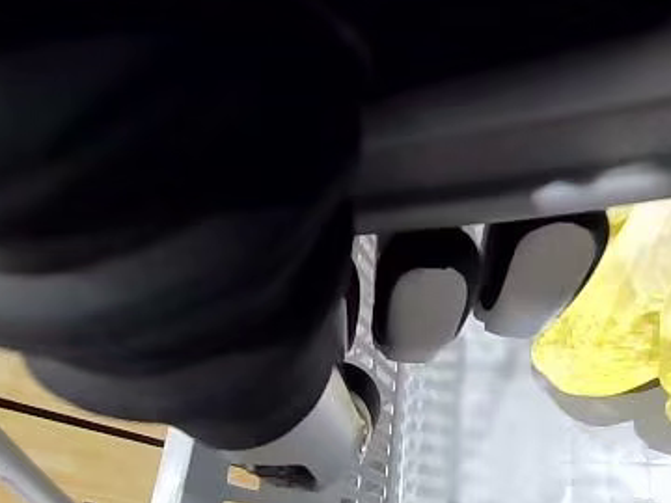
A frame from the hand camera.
**Question:** Find the depth of the spot at pixel (561, 149). Answer in mm. Roughly is fine.
**Answer:** 68 mm

**Question:** Check whether the distance from the camera to the spot at pixel (60, 105) is below 58 mm.
**Answer:** yep

**Question:** Determine whether the spot at pixel (414, 164) is positioned farther from the camera than the spot at pixel (133, 51).
**Answer:** yep

**Question:** What is the true 3D distance from the spot at pixel (414, 164) to the spot at pixel (362, 373) (mm)? Roughly is fine.
**Answer:** 71 mm

**Question:** Find the distance between the spot at pixel (483, 401) and the camera. Answer in mm. Roughly is fine.
**Answer:** 335 mm

**Question:** What's the range from the camera to the spot at pixel (670, 217) (mm)? Roughly is fine.
**Answer:** 231 mm

**Question:** Distance of the spot at pixel (362, 373) from camera < 90 mm?
**Answer:** nope

**Question:** For the log: distance between the spot at pixel (561, 149) and the spot at pixel (670, 217) (mm)? Roughly is fine.
**Answer:** 193 mm

